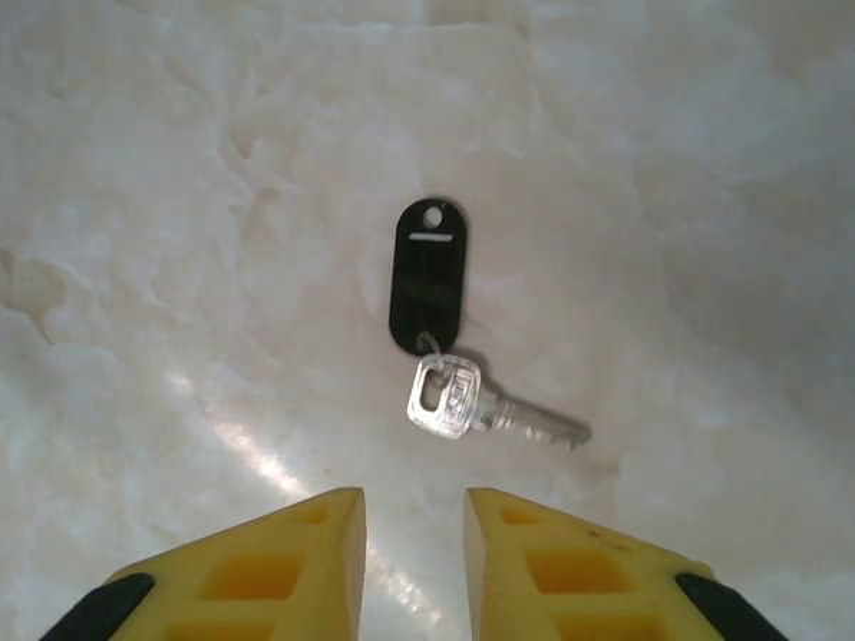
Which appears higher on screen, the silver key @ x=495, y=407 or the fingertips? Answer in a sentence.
In the 2D image, the silver key @ x=495, y=407 appears higher than the fingertips.
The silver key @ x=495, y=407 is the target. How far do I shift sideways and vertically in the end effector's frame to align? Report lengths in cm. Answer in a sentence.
The alignment correction needed for the silver key @ x=495, y=407 in the gripper frame is 2.5 centimetres to the right and 2.9 centimetres down.
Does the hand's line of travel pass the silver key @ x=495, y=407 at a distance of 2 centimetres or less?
No
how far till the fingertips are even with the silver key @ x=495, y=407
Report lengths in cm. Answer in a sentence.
The forward distance from the fingertips along the gripper's axis to the silver key @ x=495, y=407 is 6.9 centimetres.
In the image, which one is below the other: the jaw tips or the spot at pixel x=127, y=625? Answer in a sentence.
The spot at pixel x=127, y=625 appears below the jaw tips in the image.
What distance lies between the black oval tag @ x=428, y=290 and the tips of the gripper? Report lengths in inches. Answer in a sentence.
The gap from the gripper tips to the black oval tag @ x=428, y=290 is around 3.5 inches.
